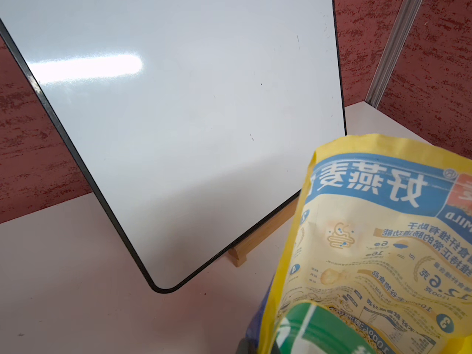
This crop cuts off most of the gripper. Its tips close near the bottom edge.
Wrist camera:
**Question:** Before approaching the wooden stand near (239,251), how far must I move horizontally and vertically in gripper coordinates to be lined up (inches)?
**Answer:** You'd move 1.0 in to the left and 4.7 in down.

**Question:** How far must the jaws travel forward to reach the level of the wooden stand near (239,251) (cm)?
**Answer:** Looks like 22.1 cm.

